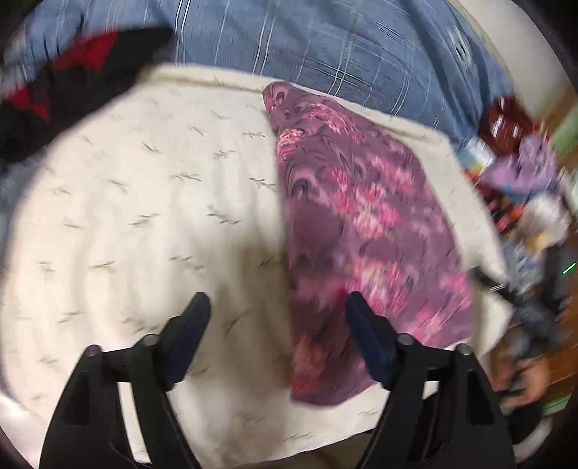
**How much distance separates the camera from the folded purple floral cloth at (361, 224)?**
That's 156 millimetres.

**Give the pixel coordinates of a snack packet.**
I can't tell, because I don't see any snack packet.

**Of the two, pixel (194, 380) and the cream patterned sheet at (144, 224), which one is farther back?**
The cream patterned sheet at (144, 224), I'd say.

